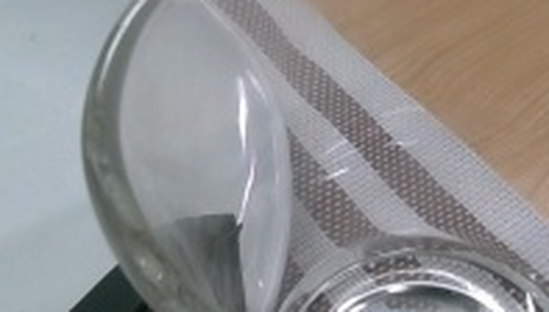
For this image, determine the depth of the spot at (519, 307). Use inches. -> ~4.4 in.
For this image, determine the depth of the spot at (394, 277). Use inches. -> ~4.8 in.
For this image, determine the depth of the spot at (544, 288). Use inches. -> ~4.6 in.
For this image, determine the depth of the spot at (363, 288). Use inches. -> ~4.7 in.
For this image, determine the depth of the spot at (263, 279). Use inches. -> ~4.4 in.
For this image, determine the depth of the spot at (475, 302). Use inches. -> ~4.5 in.
